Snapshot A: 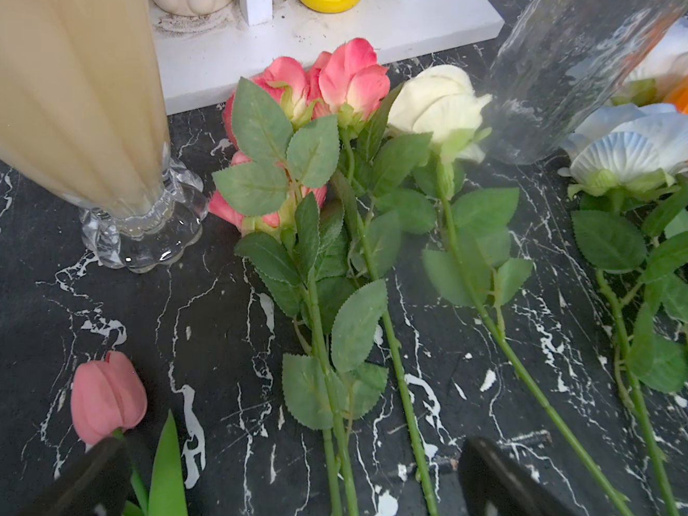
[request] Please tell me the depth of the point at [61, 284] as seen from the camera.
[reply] around 21.8 cm
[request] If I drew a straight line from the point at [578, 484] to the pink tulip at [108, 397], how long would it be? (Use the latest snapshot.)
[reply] around 27.1 cm
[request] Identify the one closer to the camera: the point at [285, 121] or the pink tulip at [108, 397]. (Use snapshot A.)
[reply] the pink tulip at [108, 397]
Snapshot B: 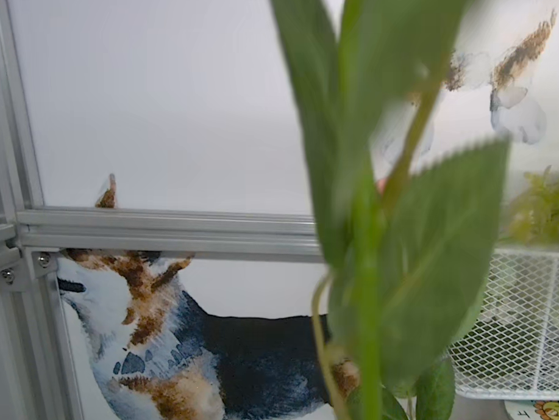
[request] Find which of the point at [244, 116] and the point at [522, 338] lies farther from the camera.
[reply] the point at [244, 116]
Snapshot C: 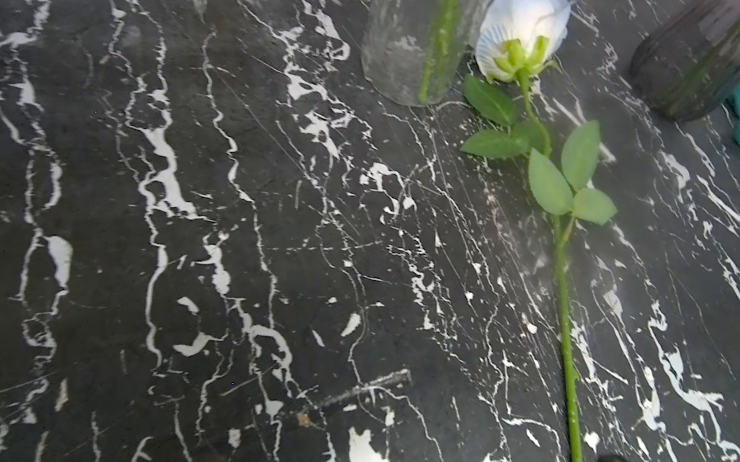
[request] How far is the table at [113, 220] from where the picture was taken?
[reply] around 22.5 cm
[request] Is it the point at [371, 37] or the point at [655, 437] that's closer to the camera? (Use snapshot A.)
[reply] the point at [655, 437]
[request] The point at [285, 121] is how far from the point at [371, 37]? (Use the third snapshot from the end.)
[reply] around 16.1 cm
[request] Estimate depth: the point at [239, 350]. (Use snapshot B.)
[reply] around 45.1 cm
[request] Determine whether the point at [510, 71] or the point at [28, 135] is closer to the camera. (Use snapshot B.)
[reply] the point at [510, 71]
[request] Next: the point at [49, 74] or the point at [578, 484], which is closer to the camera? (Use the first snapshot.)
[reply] the point at [49, 74]
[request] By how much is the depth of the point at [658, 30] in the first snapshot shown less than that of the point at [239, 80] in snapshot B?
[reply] 17.3 cm
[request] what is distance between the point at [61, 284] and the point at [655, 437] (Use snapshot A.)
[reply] around 39.4 cm
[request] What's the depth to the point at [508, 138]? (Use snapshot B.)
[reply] around 35.3 cm
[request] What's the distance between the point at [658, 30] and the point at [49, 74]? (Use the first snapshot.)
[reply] around 31.1 cm
